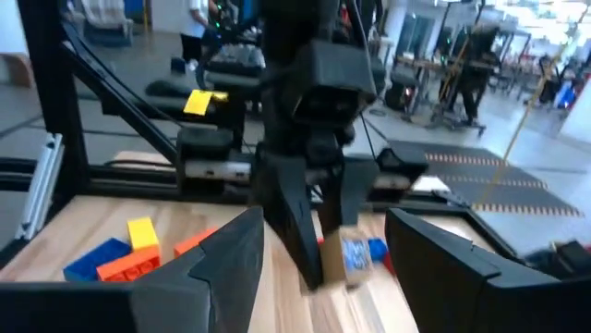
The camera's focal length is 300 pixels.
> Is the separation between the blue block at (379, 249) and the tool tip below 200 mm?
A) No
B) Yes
A) No
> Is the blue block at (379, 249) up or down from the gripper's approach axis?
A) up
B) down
B) down
